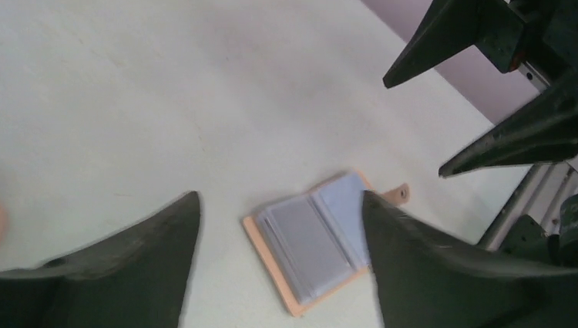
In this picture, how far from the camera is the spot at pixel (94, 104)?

about 13.8 inches

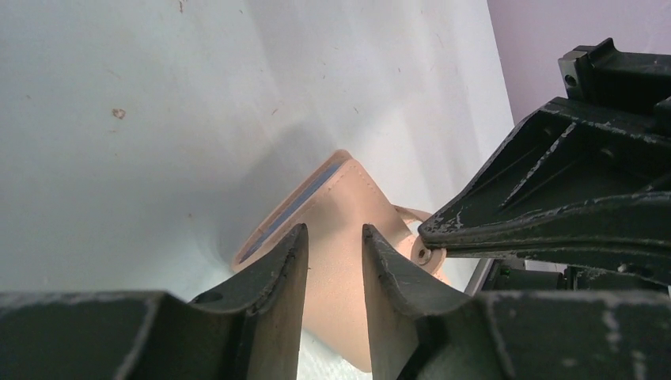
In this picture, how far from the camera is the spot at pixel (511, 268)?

about 16.0 inches

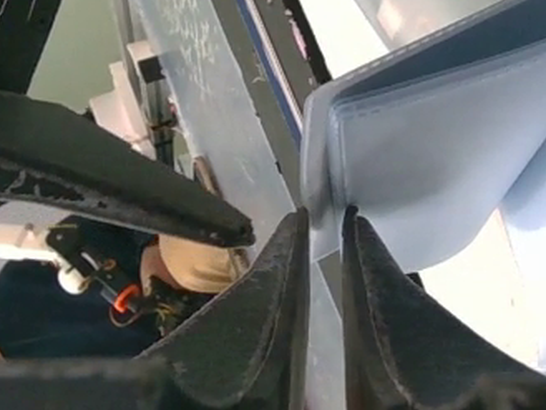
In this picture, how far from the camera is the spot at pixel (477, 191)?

about 5.9 inches

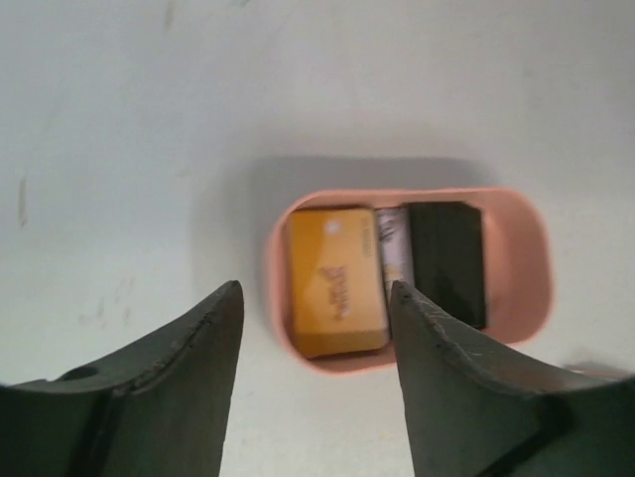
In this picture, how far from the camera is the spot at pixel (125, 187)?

about 9.6 inches

